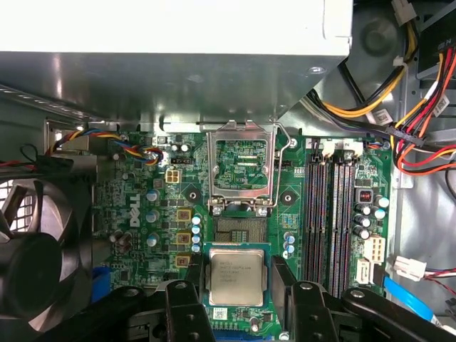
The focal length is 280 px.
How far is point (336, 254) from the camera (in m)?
0.219
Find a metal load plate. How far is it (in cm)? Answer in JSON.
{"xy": [242, 167], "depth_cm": 22.2}
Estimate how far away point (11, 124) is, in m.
0.155
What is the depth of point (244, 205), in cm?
22.0
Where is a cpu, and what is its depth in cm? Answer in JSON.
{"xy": [236, 276], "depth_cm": 15.5}
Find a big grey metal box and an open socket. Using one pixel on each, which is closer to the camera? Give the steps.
Big grey metal box: at (179, 71), depth ≈ 9.7 cm
Open socket: at (239, 228), depth ≈ 22.2 cm
Depths: 9.7 < 22.2
Closer: big grey metal box
